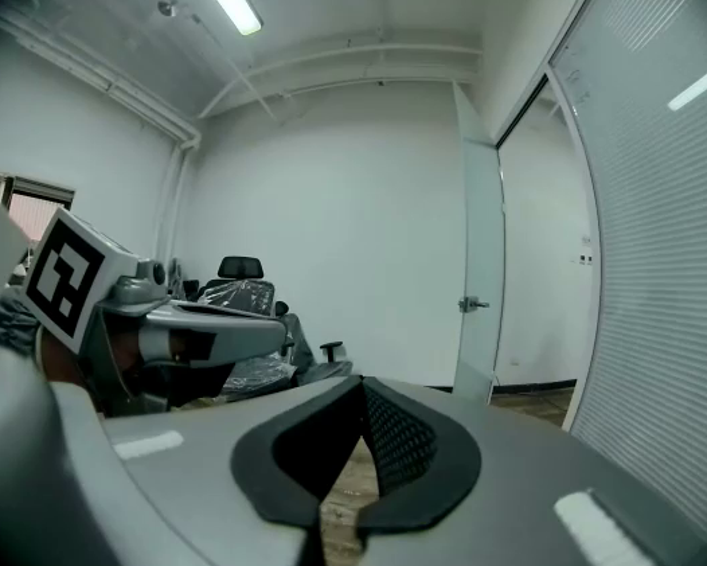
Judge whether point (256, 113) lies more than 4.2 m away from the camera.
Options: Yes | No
No
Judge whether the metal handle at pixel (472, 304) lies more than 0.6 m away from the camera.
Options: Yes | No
Yes
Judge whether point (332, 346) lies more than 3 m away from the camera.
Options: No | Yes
No
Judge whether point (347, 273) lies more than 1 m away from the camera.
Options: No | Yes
Yes
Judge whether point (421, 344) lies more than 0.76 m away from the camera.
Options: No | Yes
Yes
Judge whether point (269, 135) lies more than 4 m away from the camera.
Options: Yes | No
No
